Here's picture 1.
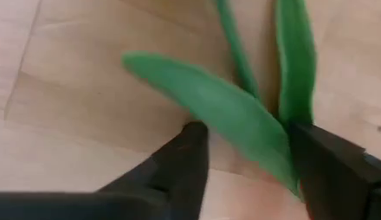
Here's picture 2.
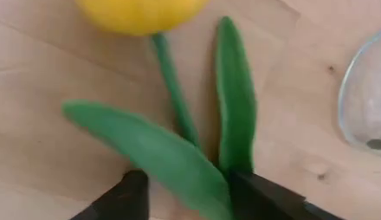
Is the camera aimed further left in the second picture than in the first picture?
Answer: No
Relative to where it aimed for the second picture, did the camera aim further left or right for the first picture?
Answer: Left
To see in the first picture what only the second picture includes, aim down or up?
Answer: Up
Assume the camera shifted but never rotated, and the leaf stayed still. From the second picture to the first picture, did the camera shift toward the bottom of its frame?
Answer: Yes
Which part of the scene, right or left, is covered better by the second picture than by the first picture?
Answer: Right
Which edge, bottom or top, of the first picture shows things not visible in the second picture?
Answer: Bottom
